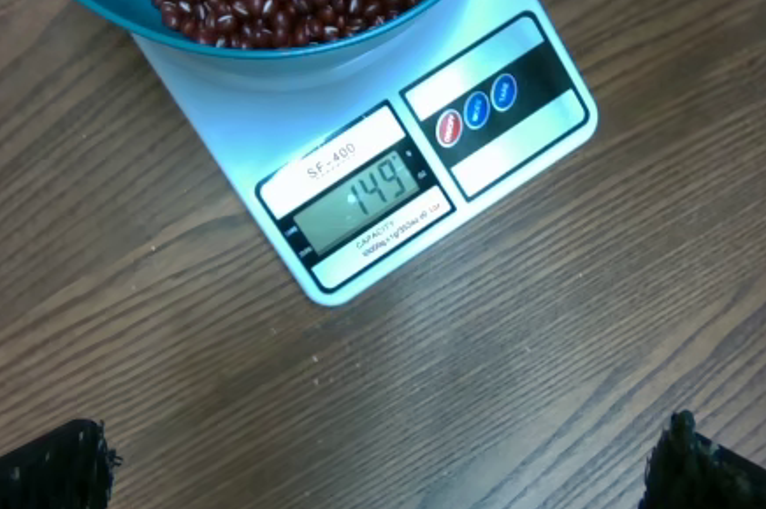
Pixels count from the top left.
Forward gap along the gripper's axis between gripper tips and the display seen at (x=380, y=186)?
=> Looks like 0.163 metres.
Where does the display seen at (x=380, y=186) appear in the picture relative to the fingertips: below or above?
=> The display seen at (x=380, y=186) appears above the fingertips in the picture.
